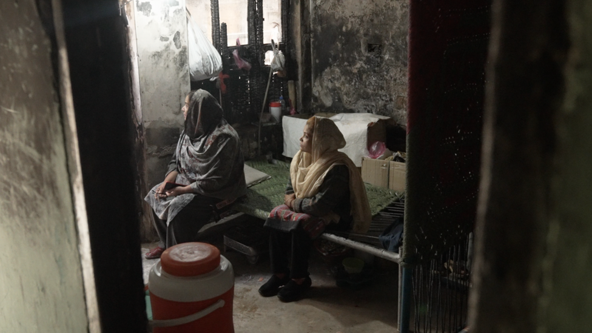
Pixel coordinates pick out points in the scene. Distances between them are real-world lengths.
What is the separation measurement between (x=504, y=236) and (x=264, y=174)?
421cm

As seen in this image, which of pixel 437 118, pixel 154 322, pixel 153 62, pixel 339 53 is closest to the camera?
pixel 154 322

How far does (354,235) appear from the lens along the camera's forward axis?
10.9 feet

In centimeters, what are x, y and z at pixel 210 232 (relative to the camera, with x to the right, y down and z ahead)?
(-75, 58, 435)

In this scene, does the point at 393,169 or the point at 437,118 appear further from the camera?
the point at 393,169

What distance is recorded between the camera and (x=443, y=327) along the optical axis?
2.87m

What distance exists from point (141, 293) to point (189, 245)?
0.54 metres

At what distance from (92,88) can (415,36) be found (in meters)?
1.47

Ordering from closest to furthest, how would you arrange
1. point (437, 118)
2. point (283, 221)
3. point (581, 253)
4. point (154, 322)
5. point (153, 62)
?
point (581, 253) < point (154, 322) < point (437, 118) < point (283, 221) < point (153, 62)

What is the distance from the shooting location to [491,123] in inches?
15.6

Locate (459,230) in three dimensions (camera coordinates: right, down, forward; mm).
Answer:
(830, 323, 2500)

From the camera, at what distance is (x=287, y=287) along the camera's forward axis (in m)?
3.42

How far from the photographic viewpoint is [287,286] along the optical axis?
3.42 m

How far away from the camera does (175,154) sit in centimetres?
416

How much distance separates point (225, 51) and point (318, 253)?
2.21 m

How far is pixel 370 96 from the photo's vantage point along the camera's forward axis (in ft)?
16.2

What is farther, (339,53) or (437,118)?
(339,53)

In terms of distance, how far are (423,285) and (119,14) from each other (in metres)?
2.73

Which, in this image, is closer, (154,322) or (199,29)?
(154,322)

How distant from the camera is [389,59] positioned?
472cm

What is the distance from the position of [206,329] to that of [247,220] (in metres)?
2.86

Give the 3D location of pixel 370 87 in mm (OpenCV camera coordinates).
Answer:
(749, -788, 4922)

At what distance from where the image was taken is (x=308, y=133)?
3.43 metres
